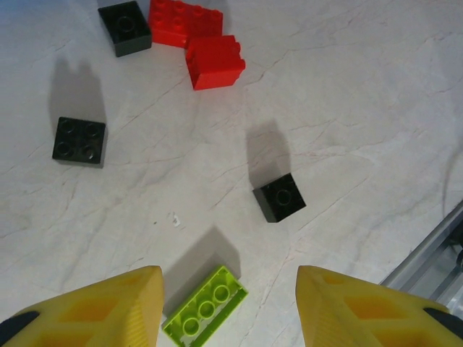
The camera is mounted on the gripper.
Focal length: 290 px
Poking the lime-green studded plastic brick located at (193, 323) so it drifts away from the black lego cube located at (278, 198): right or left side, as the camera sees it? Format: JSON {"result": "right"}
Is this statement true or false: the black lego cube located at (278, 198) is not to the left of the lime-green studded plastic brick located at (193, 323)? Format: JSON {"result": "true"}
Sorting by position in the frame with the lowest in the image listed first, which of the lime-green studded plastic brick located at (193, 323) or the black lego cube located at (278, 198) comes first? Format: JSON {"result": "the lime-green studded plastic brick"}
